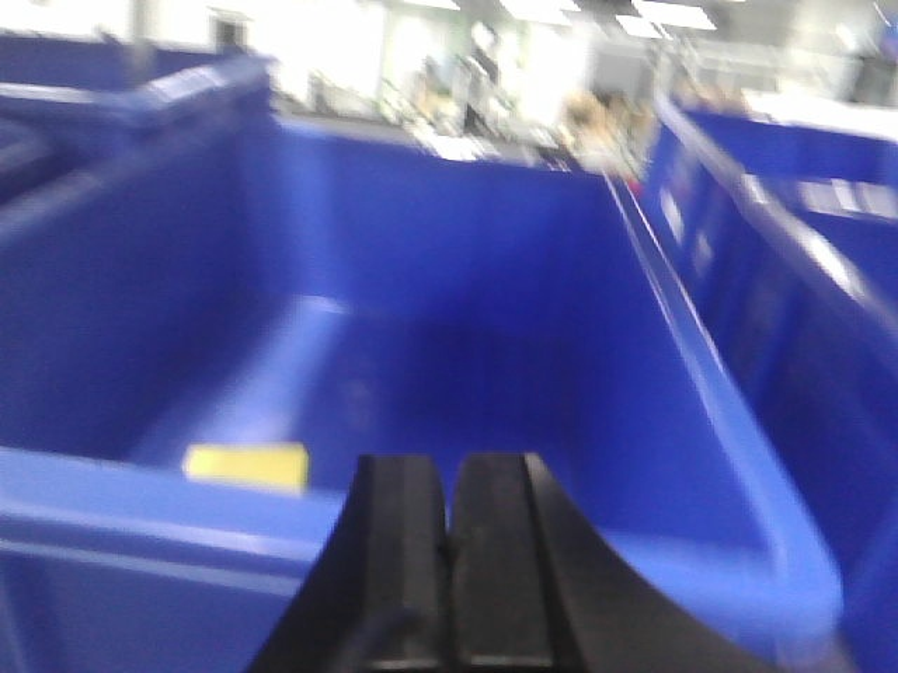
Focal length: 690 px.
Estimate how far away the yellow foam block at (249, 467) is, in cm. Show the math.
Actual size ≈ 6.3 cm
Edges: (183, 467), (307, 467)
Size in pixels = 307 − 183 = 124 px
Distance = focal length × actual size / size in pixels = 690 × 6.3 / 124 = 35.1 cm
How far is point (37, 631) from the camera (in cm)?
21.8
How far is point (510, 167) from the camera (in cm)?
60.2
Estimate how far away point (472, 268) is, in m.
0.64
